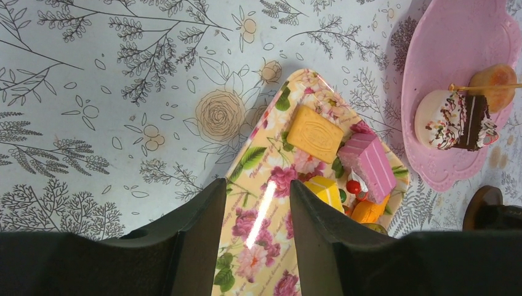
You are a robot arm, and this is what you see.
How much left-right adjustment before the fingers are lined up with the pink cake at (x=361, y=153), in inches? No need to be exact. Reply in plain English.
Relative to the jaws, the side-to-side position of the pink cake at (x=361, y=153) is 4 inches to the right.

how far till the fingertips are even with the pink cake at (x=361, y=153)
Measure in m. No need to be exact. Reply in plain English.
Looking down the gripper's axis, the fingertips are behind the pink cake at (x=361, y=153) by 0.07 meters.

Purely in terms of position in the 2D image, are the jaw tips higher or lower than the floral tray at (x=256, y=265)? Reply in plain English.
In the 2D image, the jaw tips appear higher than the floral tray at (x=256, y=265).

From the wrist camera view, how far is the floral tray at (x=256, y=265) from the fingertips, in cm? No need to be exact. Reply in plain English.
The separation between the fingertips and the floral tray at (x=256, y=265) measures 12 centimeters.

